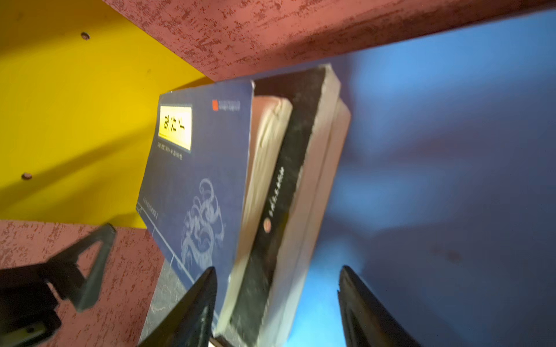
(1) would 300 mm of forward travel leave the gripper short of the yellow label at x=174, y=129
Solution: no
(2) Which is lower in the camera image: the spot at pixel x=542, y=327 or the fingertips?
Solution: the spot at pixel x=542, y=327
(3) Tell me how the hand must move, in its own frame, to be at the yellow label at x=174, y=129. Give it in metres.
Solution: left by 0.090 m; up by 0.037 m; forward by 0.115 m
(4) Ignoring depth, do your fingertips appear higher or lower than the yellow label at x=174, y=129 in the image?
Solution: lower
